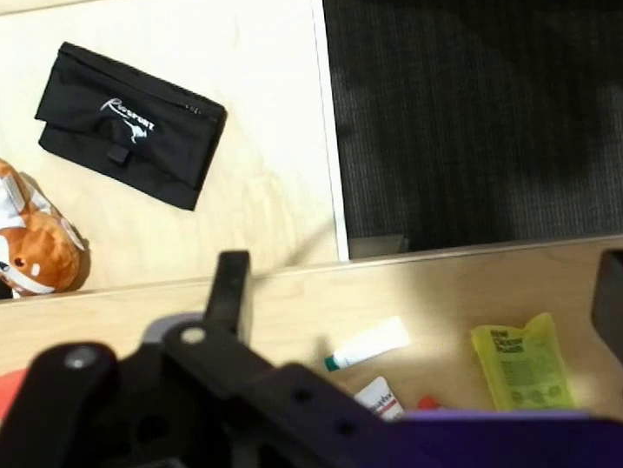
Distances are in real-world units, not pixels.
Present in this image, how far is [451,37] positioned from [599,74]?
276 mm

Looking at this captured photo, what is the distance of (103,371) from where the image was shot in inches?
4.09

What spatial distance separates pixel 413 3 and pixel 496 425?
1203 millimetres

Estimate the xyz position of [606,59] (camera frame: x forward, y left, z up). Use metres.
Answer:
(1.149, -0.535, 0.317)

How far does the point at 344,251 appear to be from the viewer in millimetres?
582

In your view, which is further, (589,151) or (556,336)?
(589,151)

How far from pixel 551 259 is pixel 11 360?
46.8 centimetres

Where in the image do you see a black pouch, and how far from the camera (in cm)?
(135, 125), 57.8 cm

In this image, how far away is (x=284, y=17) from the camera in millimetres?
562

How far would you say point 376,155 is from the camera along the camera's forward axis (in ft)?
4.120

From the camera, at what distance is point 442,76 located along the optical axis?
3.957 ft

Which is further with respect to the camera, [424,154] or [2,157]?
[424,154]

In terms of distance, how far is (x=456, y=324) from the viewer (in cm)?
49.7

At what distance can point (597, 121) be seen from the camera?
46.09 inches

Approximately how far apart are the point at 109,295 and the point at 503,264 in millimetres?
327

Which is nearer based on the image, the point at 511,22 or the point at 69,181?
the point at 69,181

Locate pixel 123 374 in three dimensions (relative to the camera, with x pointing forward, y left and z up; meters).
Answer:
(0.112, 0.033, -0.024)

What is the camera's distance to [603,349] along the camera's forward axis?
18.82 inches
